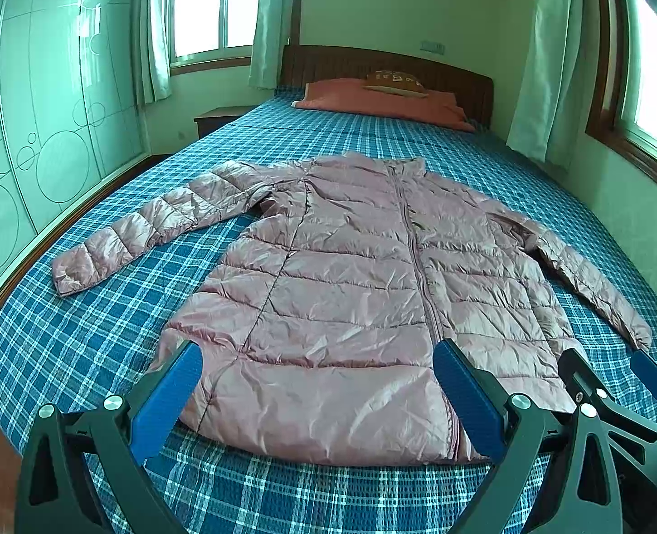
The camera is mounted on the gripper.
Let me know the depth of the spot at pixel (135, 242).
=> around 372 mm
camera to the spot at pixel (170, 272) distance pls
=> around 352 mm
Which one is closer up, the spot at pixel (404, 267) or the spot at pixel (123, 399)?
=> the spot at pixel (123, 399)
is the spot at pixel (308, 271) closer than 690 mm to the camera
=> yes
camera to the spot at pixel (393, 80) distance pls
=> around 1372 mm
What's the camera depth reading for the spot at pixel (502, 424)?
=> around 64 mm
